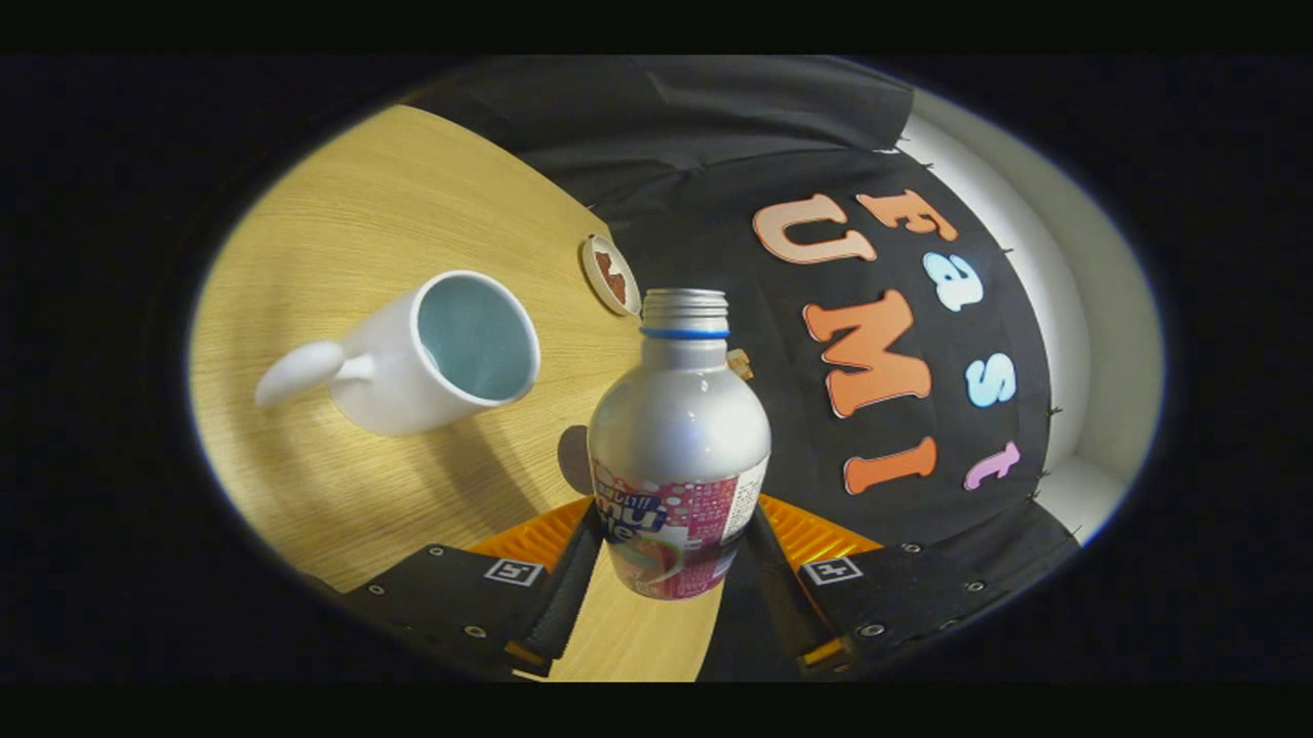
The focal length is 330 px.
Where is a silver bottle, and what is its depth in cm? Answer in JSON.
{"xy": [677, 428], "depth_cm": 9.7}
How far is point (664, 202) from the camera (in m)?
0.854
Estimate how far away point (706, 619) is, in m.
0.453
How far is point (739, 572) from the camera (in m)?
0.737
